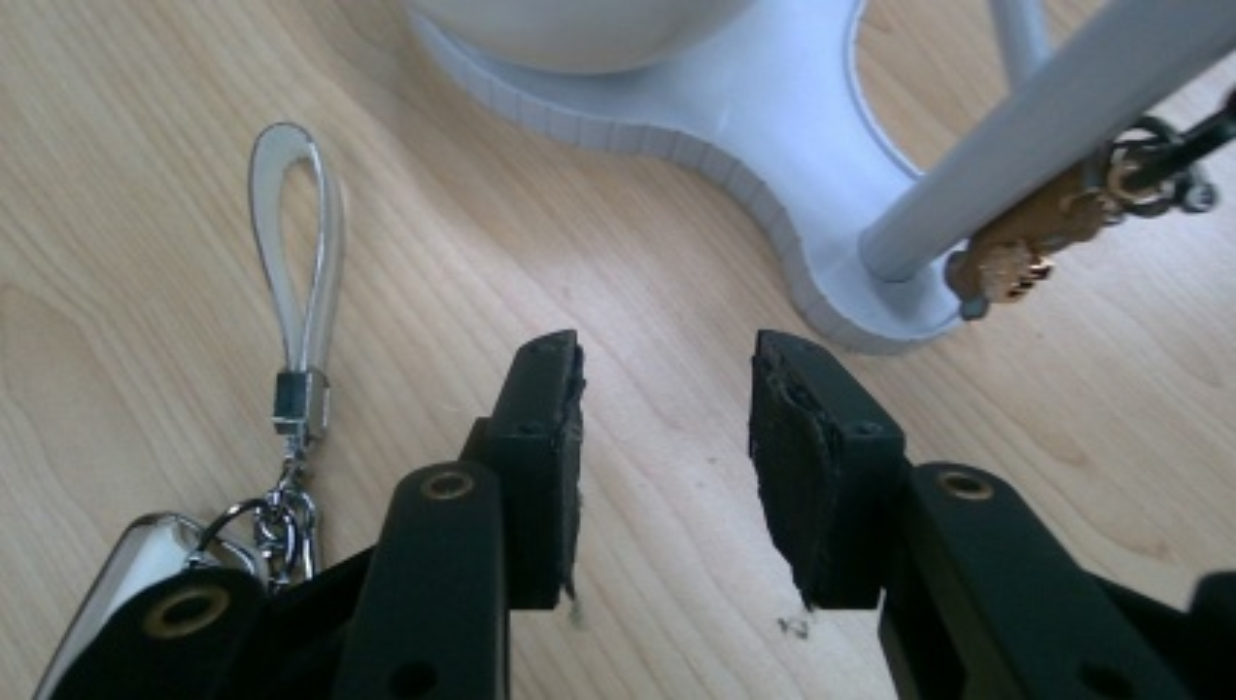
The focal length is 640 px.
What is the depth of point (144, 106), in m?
0.195
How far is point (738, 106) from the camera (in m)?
0.200
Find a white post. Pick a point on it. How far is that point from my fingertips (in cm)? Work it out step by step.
Where the fingertips would meet: at (666, 386), depth: about 11.2 cm
White post: at (1152, 42), depth: about 10.2 cm
Forward = object depth - fingertip depth = 10.2 - 11.2 = -1.0 cm
Right of the fingertips: about 7.8 cm
Down from the fingertips: about -5.6 cm
Straight-line distance = sqrt(forward^2 + right^2 + down^2) = sqrt((-1.0)^2 + 7.8^2 + (-5.6)^2) = 9.7 cm
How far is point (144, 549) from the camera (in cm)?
15.9
